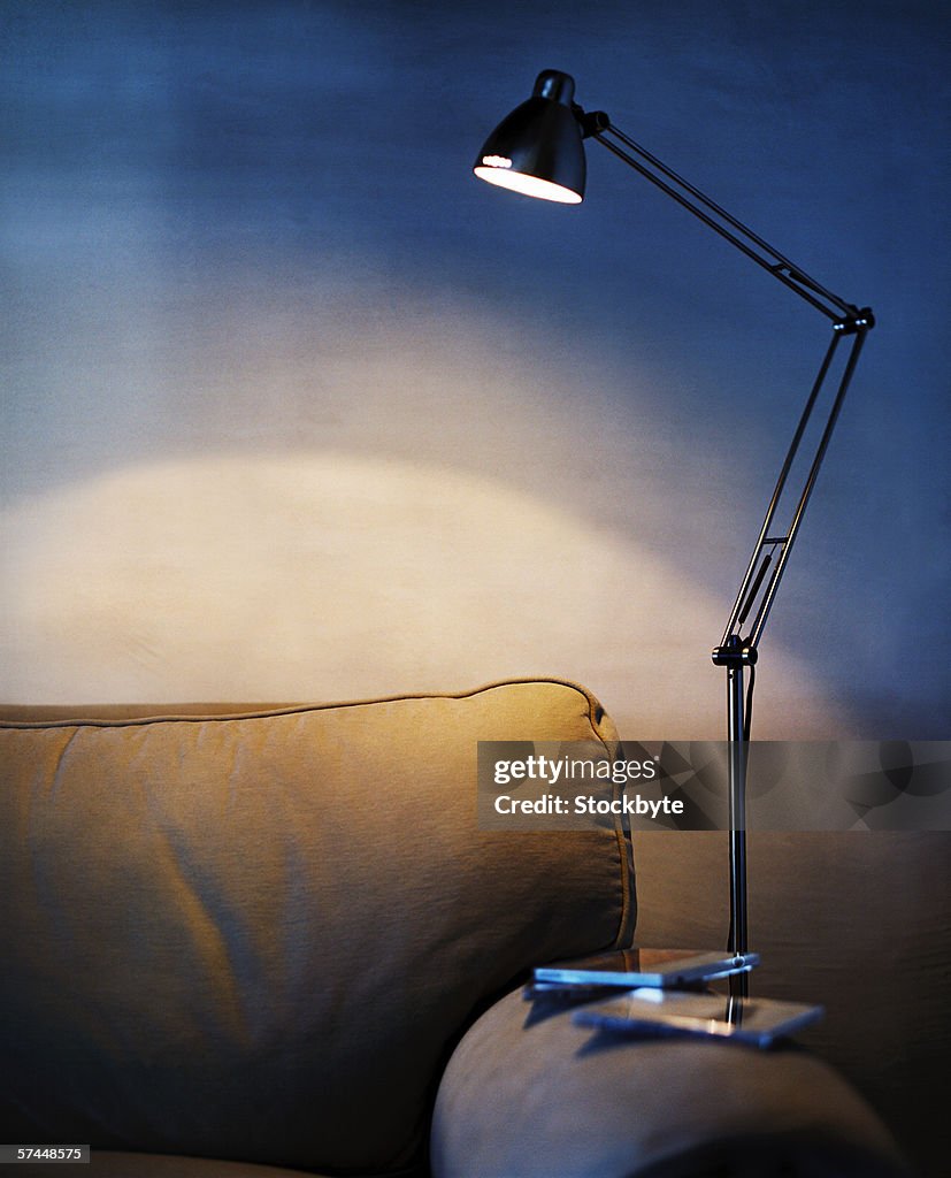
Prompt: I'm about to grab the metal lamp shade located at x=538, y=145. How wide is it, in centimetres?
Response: Around 14.1 cm.

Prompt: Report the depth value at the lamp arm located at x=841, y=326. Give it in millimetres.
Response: Around 1960 mm.

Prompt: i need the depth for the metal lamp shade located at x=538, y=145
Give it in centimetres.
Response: Around 182.2 cm.

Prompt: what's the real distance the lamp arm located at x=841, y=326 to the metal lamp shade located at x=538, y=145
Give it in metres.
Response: Around 0.430 m.

